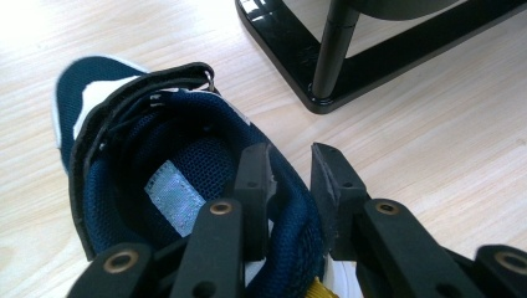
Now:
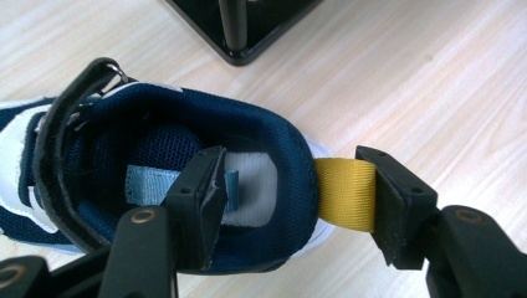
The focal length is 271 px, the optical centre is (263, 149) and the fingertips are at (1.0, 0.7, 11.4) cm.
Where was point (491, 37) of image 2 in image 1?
out of view
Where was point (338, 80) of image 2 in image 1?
[417, 145]
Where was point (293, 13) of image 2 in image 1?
[380, 75]
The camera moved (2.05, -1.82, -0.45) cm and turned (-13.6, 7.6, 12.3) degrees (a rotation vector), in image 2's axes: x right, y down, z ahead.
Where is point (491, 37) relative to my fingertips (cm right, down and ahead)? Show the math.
In image 1: out of view, so can't triangulate
Depth by eye ≈ 21.3 cm
Right of the camera ≈ 18.1 cm
Down from the camera ≈ -8.9 cm
From the fingertips = (right, down, depth) − fingertips = (18.1, -8.9, 21.3) − (1.0, 0.7, 11.4) = (17.1, -9.6, 9.9) cm
If I closed now, would that point be between the fingertips? no
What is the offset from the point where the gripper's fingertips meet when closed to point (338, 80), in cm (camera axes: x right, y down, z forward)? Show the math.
In image 1: (417, 145)
Lens distortion: small
With the camera's turn undone = (417, 145) rotated by (13.6, -7.6, -12.3) degrees = (367, 53)
Shift in x = 367 − 338 = 29 px
Pixels from centre = 367 − 263 = 104 px
Depth = (focal length × move right − pixels from centre × move ahead) / shift = (271 × 2.05 − 104 × (-0.45)) / 29 = (555.55 − (-46.8)) / 29 = 602.35 / 29 = 20.8 cm
Right of the camera = (x − centre x) × depth / focal length = (338 − 263) × 20.8 / 271 = 5.8 cm
Down from the camera = (y − centre y) × depth / focal length = (80 − 149) × 20.8 / 271 = -5.3 cm
From the fingertips = (right, down, depth) − fingertips = (5.8, -5.3, 20.8) − (1.0, 0.7, 11.4) = (4.8, -6.0, 9.4) cm
If I closed now, would that point be between the fingertips? no
